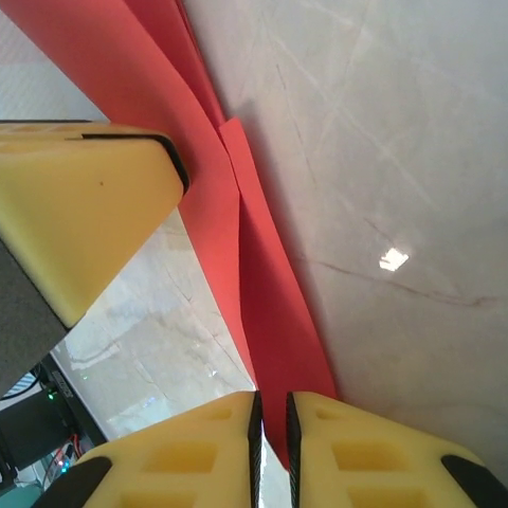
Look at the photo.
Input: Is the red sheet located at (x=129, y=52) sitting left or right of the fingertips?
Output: left
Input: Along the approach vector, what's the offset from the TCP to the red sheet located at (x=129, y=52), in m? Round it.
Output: approx. 0.04 meters
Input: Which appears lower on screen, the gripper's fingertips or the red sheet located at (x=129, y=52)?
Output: the gripper's fingertips
